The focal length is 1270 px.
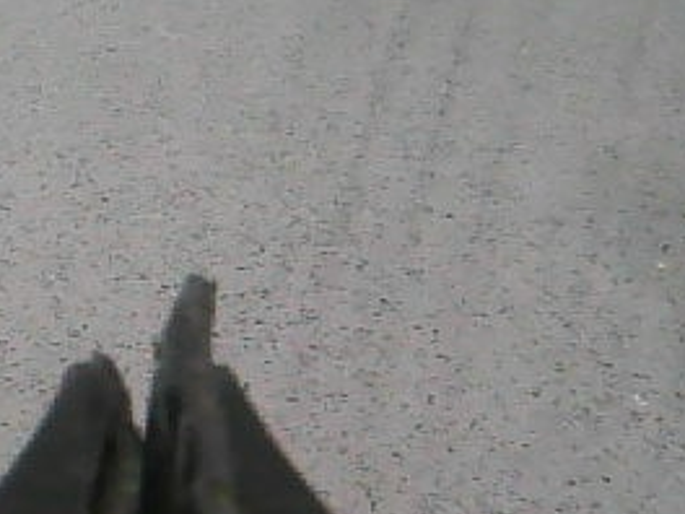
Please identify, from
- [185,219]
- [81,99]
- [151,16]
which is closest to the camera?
[185,219]

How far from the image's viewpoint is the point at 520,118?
61.6cm

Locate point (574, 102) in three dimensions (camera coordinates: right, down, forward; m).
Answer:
(0.111, -0.076, 0.637)

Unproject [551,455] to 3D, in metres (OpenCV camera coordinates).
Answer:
(0.063, 0.060, 0.409)

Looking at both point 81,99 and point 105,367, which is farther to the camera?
point 81,99

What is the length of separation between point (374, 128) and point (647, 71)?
0.17 meters

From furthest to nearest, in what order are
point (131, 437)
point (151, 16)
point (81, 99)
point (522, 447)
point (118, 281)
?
point (151, 16) > point (81, 99) > point (118, 281) > point (522, 447) > point (131, 437)

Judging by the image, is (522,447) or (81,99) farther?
(81,99)

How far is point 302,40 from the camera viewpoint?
0.67 m

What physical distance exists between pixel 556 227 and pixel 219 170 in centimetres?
13.9

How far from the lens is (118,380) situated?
0.12m

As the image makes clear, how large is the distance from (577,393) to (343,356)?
0.251 ft

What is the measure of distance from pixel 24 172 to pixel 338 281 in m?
0.14

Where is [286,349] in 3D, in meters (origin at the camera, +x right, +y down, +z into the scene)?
(-0.019, 0.031, 0.438)

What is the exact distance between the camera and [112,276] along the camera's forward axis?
1.518ft

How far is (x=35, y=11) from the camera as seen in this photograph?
668 millimetres

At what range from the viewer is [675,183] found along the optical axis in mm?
576

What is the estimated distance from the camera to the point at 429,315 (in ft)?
1.53

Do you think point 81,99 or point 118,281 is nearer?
point 118,281

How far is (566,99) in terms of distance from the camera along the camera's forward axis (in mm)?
639

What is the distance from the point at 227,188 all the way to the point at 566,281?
139 millimetres

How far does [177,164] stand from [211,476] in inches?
17.80

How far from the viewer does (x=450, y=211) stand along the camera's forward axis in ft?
1.75
